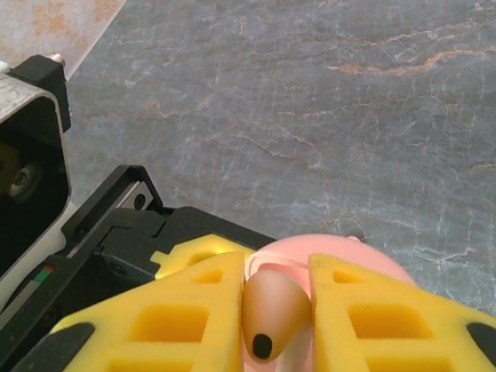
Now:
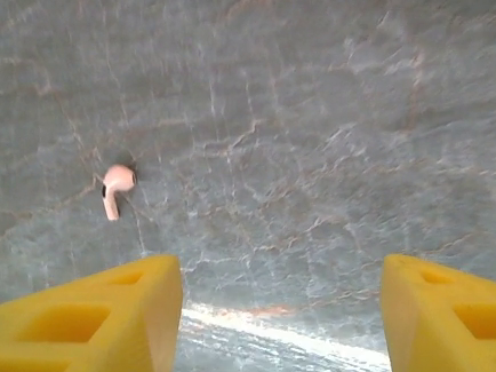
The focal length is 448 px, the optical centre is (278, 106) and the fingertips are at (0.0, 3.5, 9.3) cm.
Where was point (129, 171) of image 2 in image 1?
[362, 244]
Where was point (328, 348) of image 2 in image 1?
out of view
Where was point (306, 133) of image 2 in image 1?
out of view
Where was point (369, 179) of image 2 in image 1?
out of view
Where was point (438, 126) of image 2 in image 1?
out of view
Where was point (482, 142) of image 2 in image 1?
out of view
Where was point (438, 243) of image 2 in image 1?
out of view
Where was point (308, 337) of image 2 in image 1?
out of view
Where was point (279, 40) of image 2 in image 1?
out of view
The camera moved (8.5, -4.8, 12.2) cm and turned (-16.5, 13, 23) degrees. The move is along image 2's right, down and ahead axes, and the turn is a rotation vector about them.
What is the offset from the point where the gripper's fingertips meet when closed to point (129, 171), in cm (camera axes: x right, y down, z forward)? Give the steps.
Same point in image 1: (362, 244)
Lens distortion: small
Without the rotation = (362, 244) rotated by (16.5, -13, -23) degrees = (280, 91)
Parallax in x = 280 - 129 = 151 px
Pixels from centre = 280 - 278 = 2 px
Depth = (focal length · move right - pixels from centre · move ahead) / parallax = (448 · 8.5 - 2 · 12.2) / 151 = (3808 - 24.4) / 151 = 3783.6 / 151 = 25.1 cm
Right of the camera = (x - centre x) · depth / focal length = (129 - 278) · 25.1 / 448 = -8.3 cm
Down from the camera = (y - centre y) · depth / focal length = (171 - 106) · 25.1 / 448 = 3.6 cm
From the fingertips = (right, down, depth) - fingertips = (-8.3, 3.6, 25.1) - (0.0, 3.5, 9.3) = (-8.3, 0.1, 15.8) cm
Between the fingers? no
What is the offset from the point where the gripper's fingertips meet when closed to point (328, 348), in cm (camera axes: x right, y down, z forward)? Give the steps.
Same point in image 1: out of view, so can't triangulate
Depth ≈ 22.0 cm
Right of the camera = (x - centre x) · depth / focal length = (328 - 278) · 22.0 / 448 = 2.5 cm
Down from the camera = (y - centre y) · depth / focal length = (348 - 106) · 22.0 / 448 = 11.9 cm
From the fingertips = (right, down, depth) - fingertips = (2.5, 11.9, 22.0) - (0.0, 3.5, 9.3) = (2.5, 8.4, 12.7) cm
Between the fingers? no
